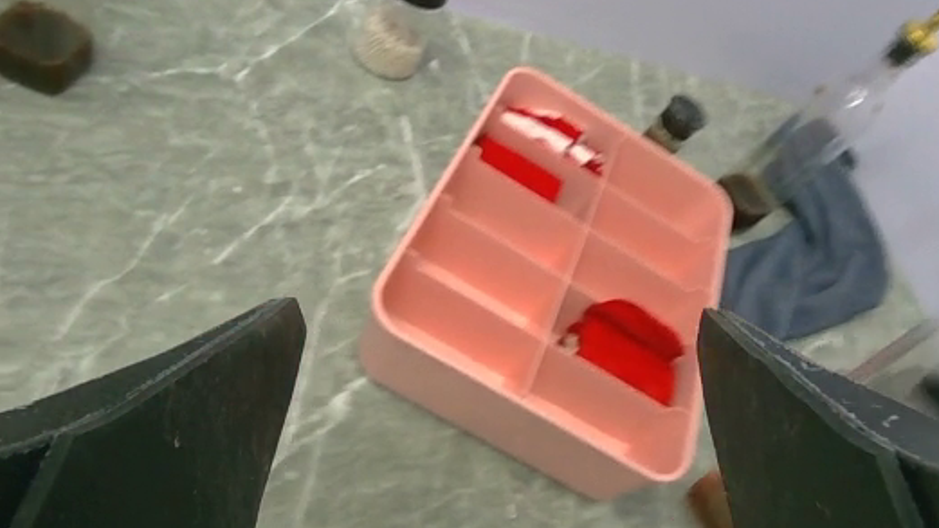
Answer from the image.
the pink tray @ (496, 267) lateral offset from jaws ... Left 21 mm.
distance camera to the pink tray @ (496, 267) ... 539 mm.
